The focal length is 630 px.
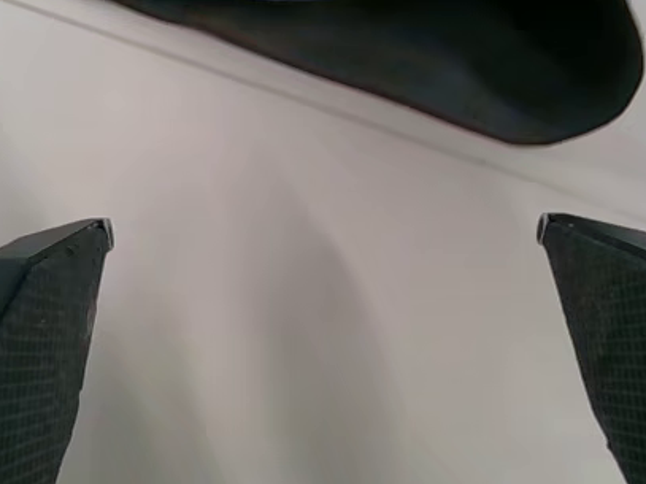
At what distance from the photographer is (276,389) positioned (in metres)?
0.142

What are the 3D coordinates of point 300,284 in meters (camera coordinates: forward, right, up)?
(0.158, -0.006, -0.011)

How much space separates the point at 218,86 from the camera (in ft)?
0.644

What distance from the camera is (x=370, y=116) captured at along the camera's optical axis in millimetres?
204

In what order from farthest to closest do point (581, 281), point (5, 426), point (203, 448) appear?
1. point (203, 448)
2. point (581, 281)
3. point (5, 426)

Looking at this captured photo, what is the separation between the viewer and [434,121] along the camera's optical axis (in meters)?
0.209

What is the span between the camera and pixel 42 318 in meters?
0.074

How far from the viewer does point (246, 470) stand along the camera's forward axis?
13.0cm

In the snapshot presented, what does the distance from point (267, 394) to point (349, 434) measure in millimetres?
20

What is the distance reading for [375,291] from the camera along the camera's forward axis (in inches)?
6.28

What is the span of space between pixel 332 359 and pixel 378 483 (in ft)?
0.095

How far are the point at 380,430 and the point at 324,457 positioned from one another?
0.014 meters

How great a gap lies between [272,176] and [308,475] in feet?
0.268

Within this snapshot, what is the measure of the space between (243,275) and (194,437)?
0.041 metres

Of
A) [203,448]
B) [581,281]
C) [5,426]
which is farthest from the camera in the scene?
[203,448]

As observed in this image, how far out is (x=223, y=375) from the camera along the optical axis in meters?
0.141

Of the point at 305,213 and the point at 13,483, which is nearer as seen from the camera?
the point at 13,483

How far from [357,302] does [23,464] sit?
0.098 m

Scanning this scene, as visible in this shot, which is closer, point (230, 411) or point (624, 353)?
point (624, 353)

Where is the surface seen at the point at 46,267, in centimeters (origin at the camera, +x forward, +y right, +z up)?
(7.6, -3.4, -0.3)

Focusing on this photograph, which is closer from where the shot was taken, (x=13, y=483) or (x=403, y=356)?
(x=13, y=483)

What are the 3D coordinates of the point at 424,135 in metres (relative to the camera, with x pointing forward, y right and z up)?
(0.203, 0.033, 0.035)

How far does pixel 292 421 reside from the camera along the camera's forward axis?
0.453 feet
